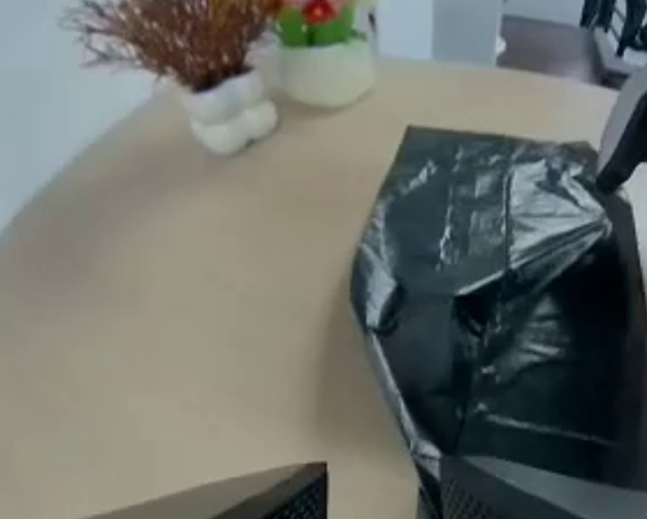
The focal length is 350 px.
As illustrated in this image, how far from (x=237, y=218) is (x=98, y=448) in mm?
224

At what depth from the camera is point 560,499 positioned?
0.189ft

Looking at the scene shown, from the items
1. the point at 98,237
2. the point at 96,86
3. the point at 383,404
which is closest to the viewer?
the point at 383,404

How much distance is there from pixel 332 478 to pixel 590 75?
128.68 inches

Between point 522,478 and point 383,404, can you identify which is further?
point 383,404

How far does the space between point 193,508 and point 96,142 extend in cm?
64.6

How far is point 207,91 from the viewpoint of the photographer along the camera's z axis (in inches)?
13.72

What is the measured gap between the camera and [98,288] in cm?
31.9

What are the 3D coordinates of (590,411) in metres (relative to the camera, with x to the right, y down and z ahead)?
(0.141, 0.081, 0.143)

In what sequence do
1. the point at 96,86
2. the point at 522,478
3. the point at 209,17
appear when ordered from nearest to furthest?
the point at 522,478, the point at 209,17, the point at 96,86

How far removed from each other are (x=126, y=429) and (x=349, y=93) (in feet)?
1.39

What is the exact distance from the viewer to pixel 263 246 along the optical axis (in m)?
0.30

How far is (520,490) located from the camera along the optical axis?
0.07 m

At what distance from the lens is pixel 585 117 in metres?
0.35

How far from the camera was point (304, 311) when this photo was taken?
25.3 centimetres

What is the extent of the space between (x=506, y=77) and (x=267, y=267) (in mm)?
432

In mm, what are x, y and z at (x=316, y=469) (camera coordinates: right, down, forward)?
(-4, 68, 102)

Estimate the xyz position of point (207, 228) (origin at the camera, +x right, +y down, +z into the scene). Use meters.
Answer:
(-0.111, -0.031, 0.336)

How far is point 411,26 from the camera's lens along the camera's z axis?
3.390ft

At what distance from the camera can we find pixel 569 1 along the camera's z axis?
2648mm

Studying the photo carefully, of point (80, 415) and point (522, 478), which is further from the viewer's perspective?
point (80, 415)

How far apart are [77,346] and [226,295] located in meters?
0.15

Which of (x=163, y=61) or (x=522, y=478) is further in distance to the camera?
(x=163, y=61)
